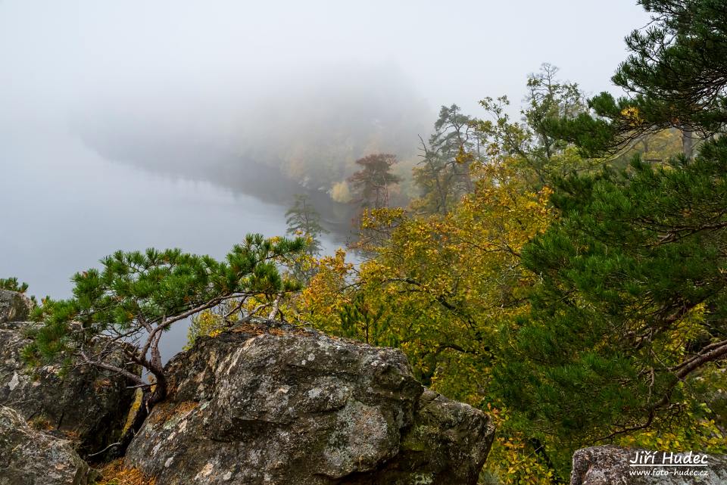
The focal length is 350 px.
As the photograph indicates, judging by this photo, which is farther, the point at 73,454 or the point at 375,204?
the point at 375,204

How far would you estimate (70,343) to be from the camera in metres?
5.19

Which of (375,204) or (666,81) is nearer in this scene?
(666,81)

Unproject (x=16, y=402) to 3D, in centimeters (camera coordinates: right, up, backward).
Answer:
(-569, -262, -573)

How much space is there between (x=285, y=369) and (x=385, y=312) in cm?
655

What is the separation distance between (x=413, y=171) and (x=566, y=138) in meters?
38.1

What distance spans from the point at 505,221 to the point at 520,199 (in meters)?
1.09

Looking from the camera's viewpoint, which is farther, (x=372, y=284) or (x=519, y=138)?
(x=519, y=138)

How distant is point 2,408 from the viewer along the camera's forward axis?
4.50 metres

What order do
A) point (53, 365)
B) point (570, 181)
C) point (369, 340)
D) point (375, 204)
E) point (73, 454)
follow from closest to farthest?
1. point (73, 454)
2. point (53, 365)
3. point (570, 181)
4. point (369, 340)
5. point (375, 204)

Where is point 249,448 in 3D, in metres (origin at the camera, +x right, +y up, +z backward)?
(-1.46, -2.63, -4.47)

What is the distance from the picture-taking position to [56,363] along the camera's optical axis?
6.11m

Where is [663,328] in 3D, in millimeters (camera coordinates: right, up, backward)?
(5114, -1470, -5957)

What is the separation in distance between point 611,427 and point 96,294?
8.18 metres

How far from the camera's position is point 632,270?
4.79 metres

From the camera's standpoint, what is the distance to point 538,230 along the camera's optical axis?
37.7 feet

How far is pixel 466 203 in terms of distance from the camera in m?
12.5

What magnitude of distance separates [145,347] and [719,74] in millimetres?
10690

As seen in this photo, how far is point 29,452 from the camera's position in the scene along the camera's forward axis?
426 centimetres

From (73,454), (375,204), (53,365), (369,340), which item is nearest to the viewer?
(73,454)

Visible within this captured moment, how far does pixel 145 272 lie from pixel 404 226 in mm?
8281

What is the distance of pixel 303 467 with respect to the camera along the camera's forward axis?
4367 mm

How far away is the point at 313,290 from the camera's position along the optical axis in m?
11.6
